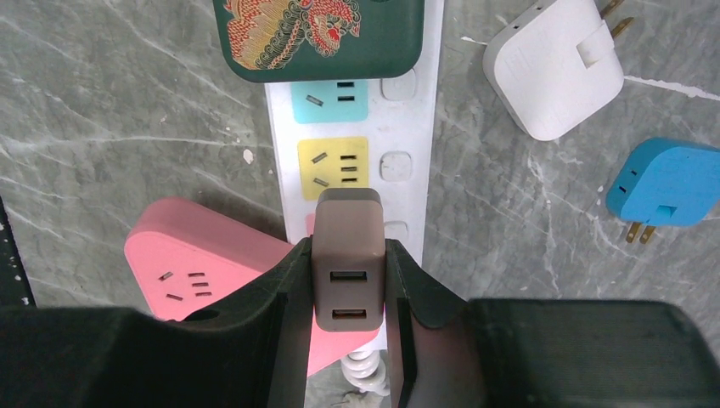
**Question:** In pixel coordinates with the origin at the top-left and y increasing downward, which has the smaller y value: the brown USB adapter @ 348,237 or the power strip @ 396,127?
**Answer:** The power strip

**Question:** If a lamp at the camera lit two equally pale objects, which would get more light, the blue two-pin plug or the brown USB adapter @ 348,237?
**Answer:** The brown USB adapter

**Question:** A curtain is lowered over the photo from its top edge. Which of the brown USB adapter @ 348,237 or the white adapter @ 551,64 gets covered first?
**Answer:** The white adapter

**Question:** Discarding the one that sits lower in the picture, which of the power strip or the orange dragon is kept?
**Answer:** The orange dragon

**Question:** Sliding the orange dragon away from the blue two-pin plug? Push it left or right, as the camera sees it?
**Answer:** Left

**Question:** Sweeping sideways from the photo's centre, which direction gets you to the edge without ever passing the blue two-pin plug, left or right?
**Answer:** Left

